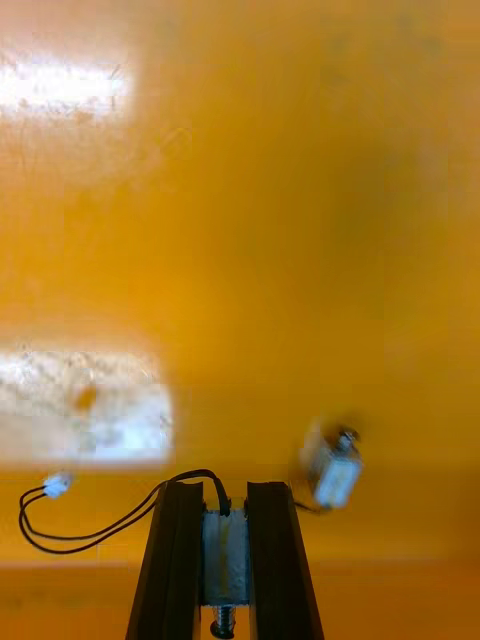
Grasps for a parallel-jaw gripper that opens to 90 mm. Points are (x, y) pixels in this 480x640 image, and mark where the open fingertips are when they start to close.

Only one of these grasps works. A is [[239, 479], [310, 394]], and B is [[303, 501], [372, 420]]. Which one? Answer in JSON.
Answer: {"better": "B", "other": "misses"}

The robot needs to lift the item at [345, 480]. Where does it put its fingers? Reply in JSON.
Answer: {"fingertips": [[288, 452], [376, 472]]}

